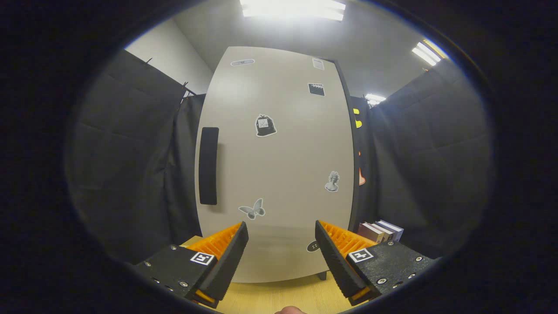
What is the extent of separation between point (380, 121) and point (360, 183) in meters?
0.699

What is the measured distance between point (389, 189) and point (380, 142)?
18.96 inches

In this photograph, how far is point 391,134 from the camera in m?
0.945

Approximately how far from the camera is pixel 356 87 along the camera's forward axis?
2.344m

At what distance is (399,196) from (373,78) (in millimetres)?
2805

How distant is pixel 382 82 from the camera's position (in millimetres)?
2022

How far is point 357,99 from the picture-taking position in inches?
47.07

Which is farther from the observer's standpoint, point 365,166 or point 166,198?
point 365,166

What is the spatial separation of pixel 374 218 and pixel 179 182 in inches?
63.90

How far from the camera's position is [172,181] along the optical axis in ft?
2.747

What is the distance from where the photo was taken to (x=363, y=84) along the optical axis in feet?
7.337

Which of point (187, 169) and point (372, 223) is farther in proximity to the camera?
point (187, 169)

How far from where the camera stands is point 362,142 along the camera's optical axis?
1.097 m

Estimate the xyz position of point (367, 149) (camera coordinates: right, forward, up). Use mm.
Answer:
(737, 1082, 129)

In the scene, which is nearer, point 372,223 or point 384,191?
point 372,223

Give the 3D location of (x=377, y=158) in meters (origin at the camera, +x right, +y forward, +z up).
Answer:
(0.811, 1.029, 0.046)

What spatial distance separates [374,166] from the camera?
1052mm
